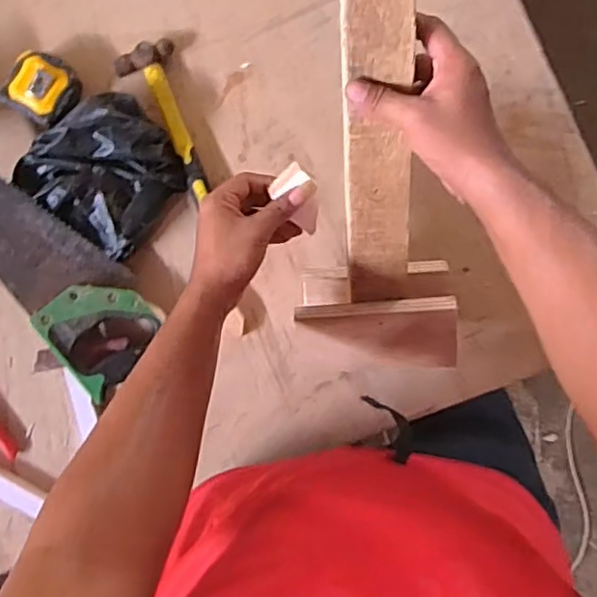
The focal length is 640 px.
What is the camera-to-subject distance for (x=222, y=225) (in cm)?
56.9

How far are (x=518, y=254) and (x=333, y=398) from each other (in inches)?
13.77

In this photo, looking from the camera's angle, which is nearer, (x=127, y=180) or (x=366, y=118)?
(x=366, y=118)

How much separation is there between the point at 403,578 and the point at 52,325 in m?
0.470

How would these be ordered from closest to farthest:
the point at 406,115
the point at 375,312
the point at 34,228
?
the point at 406,115
the point at 375,312
the point at 34,228

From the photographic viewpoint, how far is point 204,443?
0.735m

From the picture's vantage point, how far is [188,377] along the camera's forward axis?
0.508 meters

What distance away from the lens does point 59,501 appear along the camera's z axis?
431 mm

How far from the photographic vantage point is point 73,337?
2.295 feet

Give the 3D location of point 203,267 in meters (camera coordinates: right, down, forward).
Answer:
(-0.082, -0.028, 0.547)

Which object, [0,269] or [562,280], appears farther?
[0,269]

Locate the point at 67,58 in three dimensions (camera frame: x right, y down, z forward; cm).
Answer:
(-28.4, -29.6, 74.0)

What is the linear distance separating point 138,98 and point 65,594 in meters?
0.540

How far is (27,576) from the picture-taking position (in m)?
0.397

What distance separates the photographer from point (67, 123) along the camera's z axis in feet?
2.219

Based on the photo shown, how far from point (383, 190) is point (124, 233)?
1.022ft

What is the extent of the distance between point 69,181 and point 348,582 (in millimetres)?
521

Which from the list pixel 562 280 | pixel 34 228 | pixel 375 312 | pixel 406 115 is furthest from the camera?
pixel 34 228

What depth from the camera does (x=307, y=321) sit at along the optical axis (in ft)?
2.106

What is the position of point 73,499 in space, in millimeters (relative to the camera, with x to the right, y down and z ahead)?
(-149, 131, 428)

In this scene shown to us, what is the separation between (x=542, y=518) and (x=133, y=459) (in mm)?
406

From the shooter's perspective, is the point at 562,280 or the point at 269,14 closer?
the point at 562,280

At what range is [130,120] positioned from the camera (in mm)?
675
